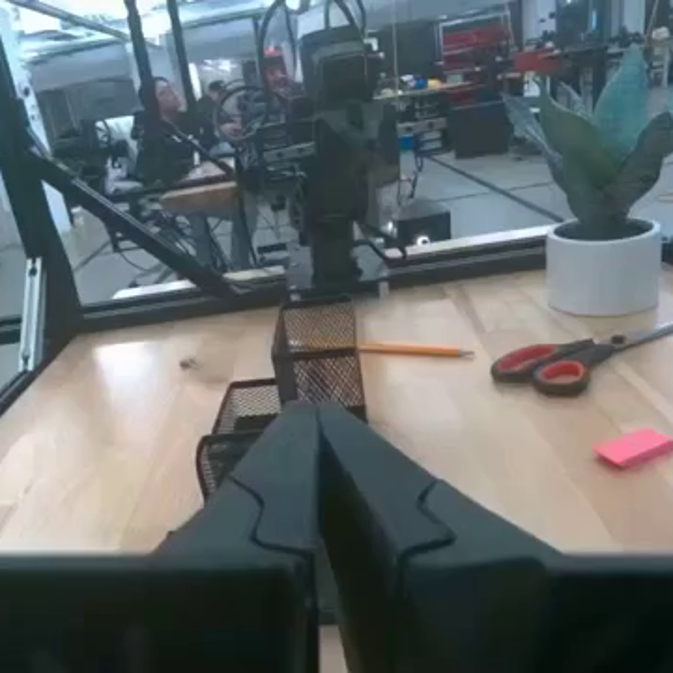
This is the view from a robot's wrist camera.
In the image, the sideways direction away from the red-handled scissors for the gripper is left.
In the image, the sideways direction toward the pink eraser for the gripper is right.
